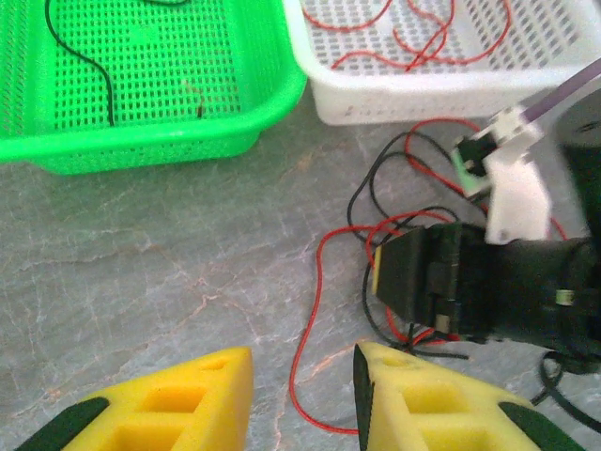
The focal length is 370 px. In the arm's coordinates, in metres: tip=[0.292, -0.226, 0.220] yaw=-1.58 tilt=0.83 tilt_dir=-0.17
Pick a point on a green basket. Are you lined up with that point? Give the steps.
Green basket: pixel (213, 60)
Going straight down, the gripper lands at: (259, 367)
Error right in the picture ≈ -0.055 m
Error up in the picture ≈ 0.290 m
Picture right, in the arm's axes = (cos(yaw), sin(yaw)) = (cos(-1.58), sin(-1.58)) = (-0.009, -1.000)
Picture up, in the arm's axes = (-sin(yaw), cos(yaw)) = (1.000, -0.009)
Move = error right × picture right + error up × picture up = -0.055 × (-0.009, -1.000) + 0.290 × (1.000, -0.009) = (0.290, 0.052) m
New position = tip + move = (0.292, -0.226) + (0.290, 0.052) = (0.582, -0.174) m
Distance to move = √(0.290² + 0.052²) = 0.295 m
Lined up (within 0.02 m)? 0.295 ≥ 0.02, so no
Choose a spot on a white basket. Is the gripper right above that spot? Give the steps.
White basket: pixel (554, 38)
Going straight down, the gripper lands at: (259, 367)
Error right in the picture ≈ 0.254 m
Error up in the picture ≈ 0.275 m
Picture right, in the arm's axes = (cos(yaw), sin(yaw)) = (cos(-1.58), sin(-1.58)) = (-0.009, -1.000)
Picture up, in the arm's axes = (-sin(yaw), cos(yaw)) = (1.000, -0.009)
Move = error right × picture right + error up × picture up = 0.254 × (-0.009, -1.000) + 0.275 × (1.000, -0.009) = (0.273, -0.256) m
New position = tip + move = (0.292, -0.226) + (0.273, -0.256) = (0.565, -0.482) m
Distance to move = √(0.273² + (-0.256)²) = 0.374 m
Lined up (within 0.02 m)? 0.374 ≥ 0.02, so no
